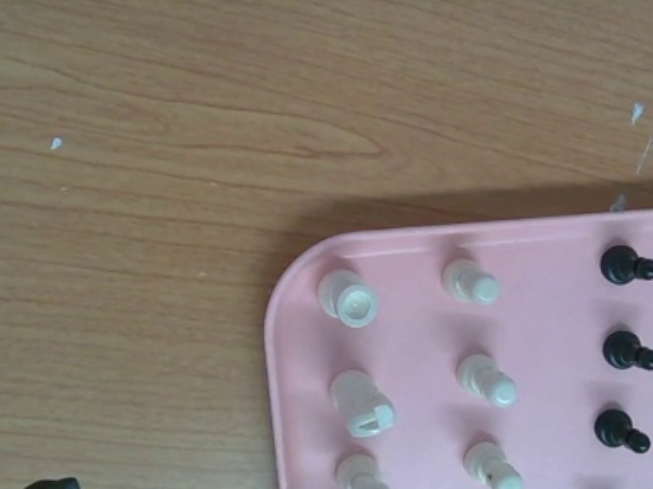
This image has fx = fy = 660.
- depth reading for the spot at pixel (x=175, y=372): 23 centimetres
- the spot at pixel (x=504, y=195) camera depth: 25 centimetres
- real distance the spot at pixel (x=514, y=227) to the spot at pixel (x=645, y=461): 12 centimetres
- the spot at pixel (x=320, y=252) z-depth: 23 centimetres
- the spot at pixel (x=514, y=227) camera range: 24 centimetres
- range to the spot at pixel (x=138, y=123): 22 centimetres
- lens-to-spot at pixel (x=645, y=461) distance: 26 centimetres
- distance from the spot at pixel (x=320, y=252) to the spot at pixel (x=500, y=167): 8 centimetres
